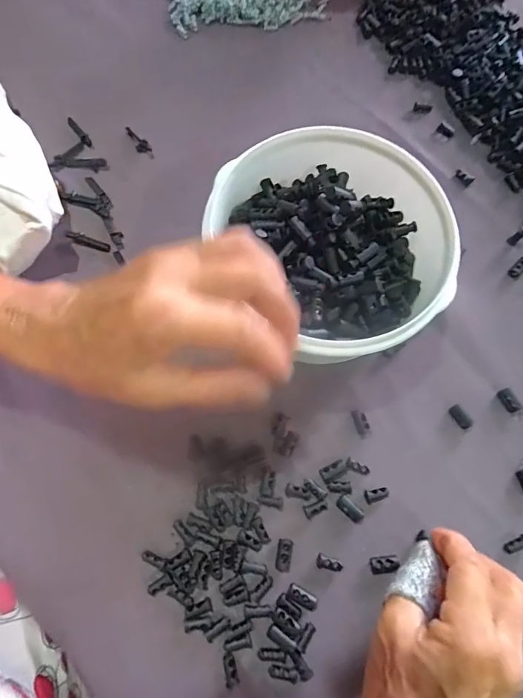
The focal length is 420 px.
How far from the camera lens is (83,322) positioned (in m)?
0.189

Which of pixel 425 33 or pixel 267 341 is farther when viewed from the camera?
pixel 425 33

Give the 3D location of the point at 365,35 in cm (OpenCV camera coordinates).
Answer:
(10.2, -30.8, 41.3)

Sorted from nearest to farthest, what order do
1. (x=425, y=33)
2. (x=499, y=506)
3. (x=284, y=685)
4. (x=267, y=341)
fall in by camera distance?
(x=267, y=341)
(x=284, y=685)
(x=499, y=506)
(x=425, y=33)

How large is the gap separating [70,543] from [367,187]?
333 mm

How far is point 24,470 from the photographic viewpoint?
29.6 cm

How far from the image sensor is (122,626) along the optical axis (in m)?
0.266

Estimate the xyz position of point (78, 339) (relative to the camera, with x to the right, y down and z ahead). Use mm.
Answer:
(-83, -4, 190)

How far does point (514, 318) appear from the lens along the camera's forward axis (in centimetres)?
33.7

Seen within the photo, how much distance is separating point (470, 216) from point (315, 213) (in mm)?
155

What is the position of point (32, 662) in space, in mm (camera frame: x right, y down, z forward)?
(-146, 200, 268)

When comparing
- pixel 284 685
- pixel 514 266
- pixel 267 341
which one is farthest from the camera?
pixel 514 266

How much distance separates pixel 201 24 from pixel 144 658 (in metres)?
0.532

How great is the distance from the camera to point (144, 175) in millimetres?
369

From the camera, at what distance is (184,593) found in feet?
0.891

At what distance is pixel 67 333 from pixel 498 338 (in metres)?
0.308

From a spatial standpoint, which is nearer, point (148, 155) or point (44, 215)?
point (44, 215)

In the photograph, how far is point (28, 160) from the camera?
0.318m

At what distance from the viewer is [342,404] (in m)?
0.313

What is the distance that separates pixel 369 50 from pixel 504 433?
37.5 cm

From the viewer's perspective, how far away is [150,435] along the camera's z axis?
0.302m

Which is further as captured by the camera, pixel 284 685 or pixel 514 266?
pixel 514 266

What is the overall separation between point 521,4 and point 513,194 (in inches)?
8.82
